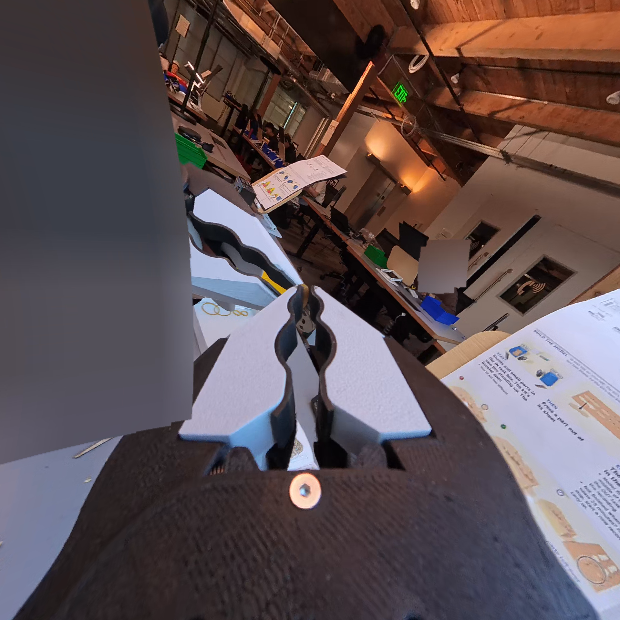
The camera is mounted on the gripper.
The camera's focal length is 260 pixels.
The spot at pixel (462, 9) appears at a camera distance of 124.3 in.
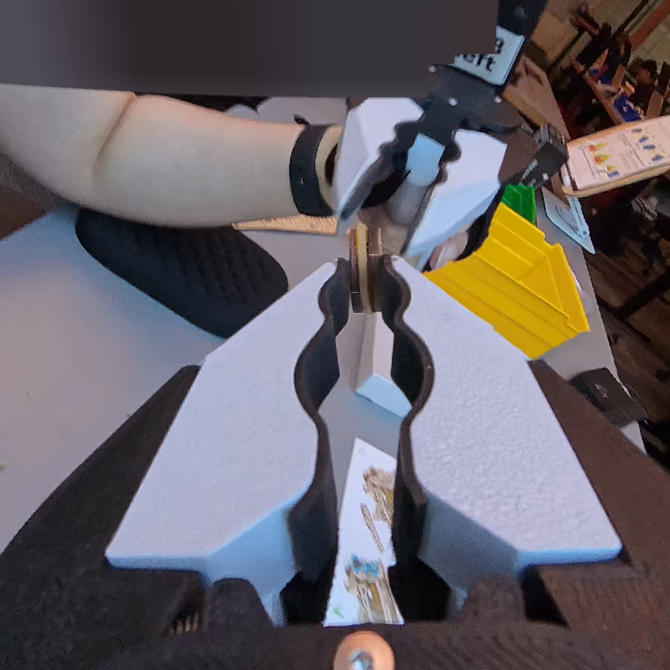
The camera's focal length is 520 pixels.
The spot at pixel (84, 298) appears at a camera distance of 16.1 in.
